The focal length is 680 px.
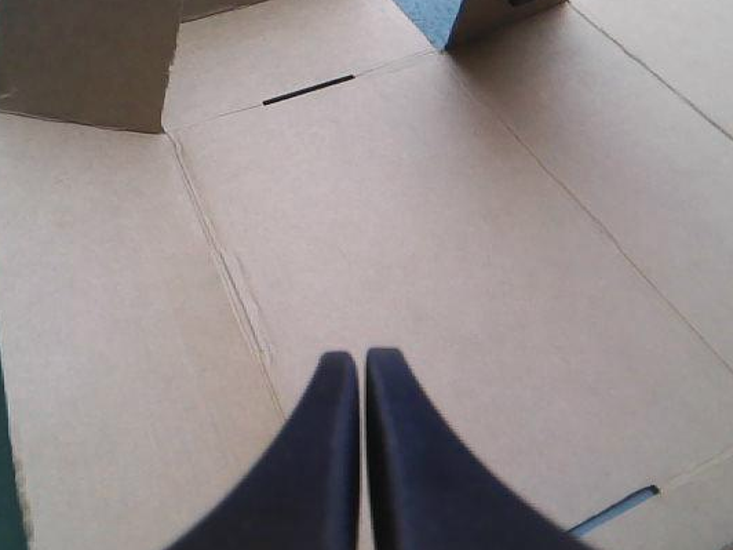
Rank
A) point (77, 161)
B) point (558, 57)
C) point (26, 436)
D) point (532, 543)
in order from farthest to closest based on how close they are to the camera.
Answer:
1. point (558, 57)
2. point (77, 161)
3. point (26, 436)
4. point (532, 543)

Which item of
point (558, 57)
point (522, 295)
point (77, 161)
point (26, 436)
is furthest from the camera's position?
point (558, 57)

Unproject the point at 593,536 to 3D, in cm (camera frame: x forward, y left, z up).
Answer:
(25.6, -8.1, -9.3)

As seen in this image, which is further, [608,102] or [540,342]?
[608,102]

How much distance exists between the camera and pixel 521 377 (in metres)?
0.294

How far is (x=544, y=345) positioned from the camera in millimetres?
303

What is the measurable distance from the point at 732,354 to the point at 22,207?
346mm

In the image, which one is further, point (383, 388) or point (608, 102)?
point (608, 102)

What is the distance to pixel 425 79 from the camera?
0.416m

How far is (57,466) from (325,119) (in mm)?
227

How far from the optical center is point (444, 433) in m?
0.090

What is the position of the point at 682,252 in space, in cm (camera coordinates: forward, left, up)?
(33.2, -15.1, 1.1)

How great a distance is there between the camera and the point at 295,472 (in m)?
0.081

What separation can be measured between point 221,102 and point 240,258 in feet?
0.405

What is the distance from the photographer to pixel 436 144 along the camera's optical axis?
38.0 centimetres

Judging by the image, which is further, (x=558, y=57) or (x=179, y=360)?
(x=558, y=57)

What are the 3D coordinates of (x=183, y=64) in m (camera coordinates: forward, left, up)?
(0.431, 0.118, 0.136)

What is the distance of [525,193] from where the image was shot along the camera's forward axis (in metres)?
0.357

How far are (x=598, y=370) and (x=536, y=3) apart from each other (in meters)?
0.267

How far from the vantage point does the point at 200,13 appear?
18.01 inches

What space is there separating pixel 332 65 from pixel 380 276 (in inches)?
6.69

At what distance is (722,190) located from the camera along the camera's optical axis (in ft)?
1.167

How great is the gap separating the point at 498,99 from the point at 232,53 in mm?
175
